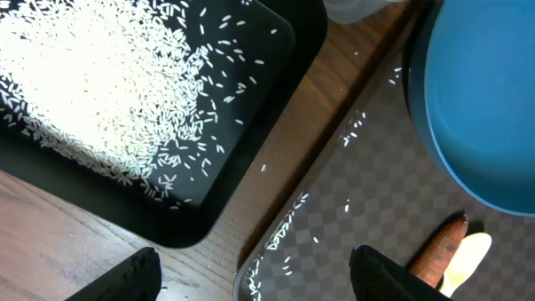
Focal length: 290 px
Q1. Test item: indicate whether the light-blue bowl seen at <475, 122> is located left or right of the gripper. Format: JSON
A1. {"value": "right"}

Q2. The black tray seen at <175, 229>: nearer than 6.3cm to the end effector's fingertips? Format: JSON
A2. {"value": false}

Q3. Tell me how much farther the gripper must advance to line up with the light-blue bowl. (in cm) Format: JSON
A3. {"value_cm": 16}

